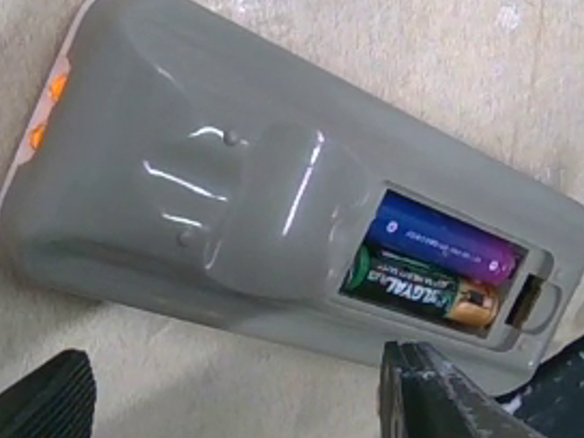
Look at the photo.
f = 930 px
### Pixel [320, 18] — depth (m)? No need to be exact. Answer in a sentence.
Relative to the camera, pixel [320, 18] sits at a depth of 0.17 metres.

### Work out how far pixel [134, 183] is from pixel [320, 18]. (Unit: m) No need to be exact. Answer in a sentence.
Between pixel [134, 183] and pixel [320, 18], the distance is 0.05 metres.

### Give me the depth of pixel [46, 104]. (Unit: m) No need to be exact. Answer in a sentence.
The scene depth at pixel [46, 104] is 0.14 metres.

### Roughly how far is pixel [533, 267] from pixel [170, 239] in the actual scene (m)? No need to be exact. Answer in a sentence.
From pixel [533, 267] to pixel [170, 239] it is 0.09 metres.

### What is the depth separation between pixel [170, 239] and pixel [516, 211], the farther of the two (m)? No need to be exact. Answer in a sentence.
Taking pixel [170, 239] as the reference, pixel [516, 211] is farther away by 0.05 metres.

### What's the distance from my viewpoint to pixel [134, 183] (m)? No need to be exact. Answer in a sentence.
Pixel [134, 183] has a depth from the camera of 0.14 metres.

